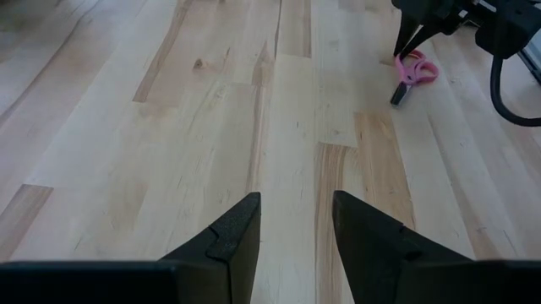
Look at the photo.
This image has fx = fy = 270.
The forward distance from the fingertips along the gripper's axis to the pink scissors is 25.7 centimetres.
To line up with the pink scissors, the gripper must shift right.
